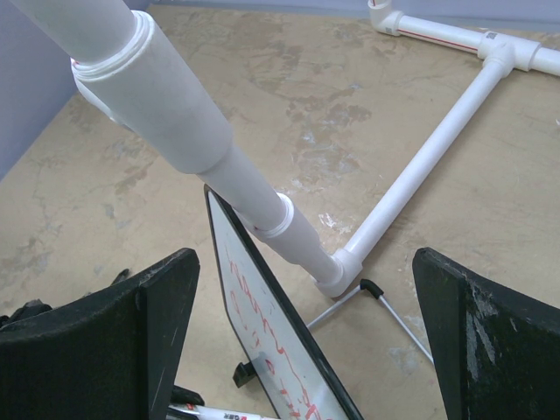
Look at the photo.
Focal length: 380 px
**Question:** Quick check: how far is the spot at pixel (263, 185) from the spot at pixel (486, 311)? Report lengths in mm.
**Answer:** 155

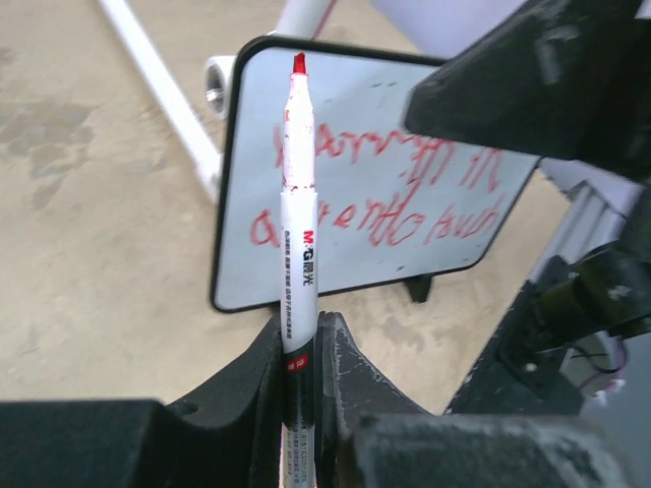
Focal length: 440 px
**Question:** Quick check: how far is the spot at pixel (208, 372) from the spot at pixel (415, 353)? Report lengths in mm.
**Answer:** 198

